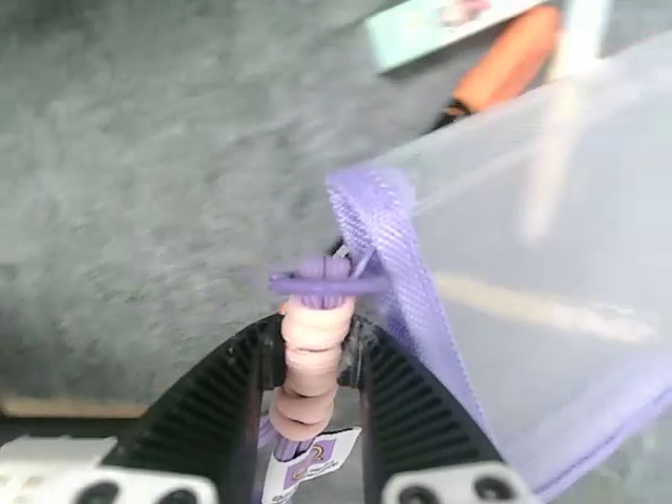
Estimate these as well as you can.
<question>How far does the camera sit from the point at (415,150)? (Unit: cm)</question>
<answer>17.4 cm</answer>
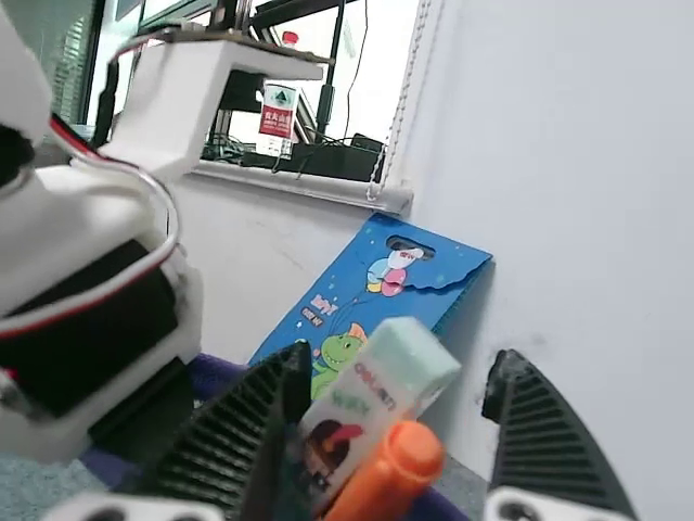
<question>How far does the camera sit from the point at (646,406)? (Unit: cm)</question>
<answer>38.6 cm</answer>
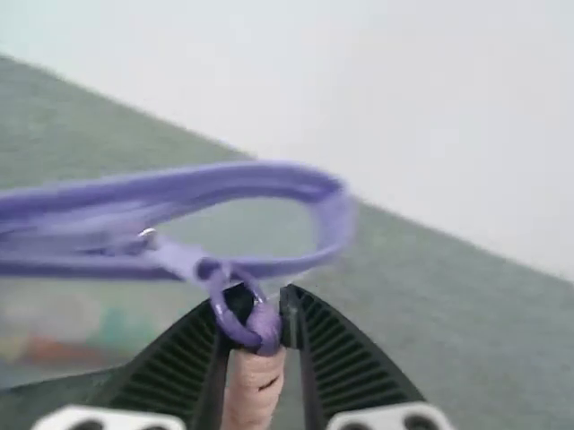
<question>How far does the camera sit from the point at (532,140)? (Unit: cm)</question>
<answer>47.5 cm</answer>
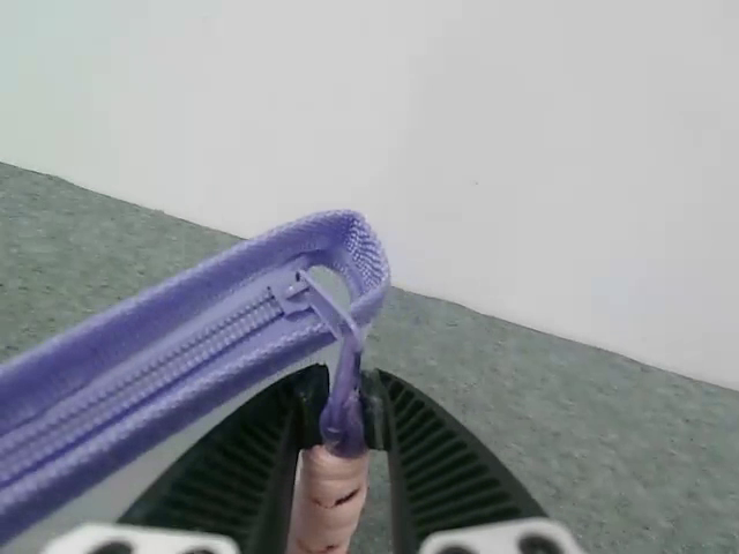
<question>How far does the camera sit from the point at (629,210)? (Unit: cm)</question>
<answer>46.8 cm</answer>
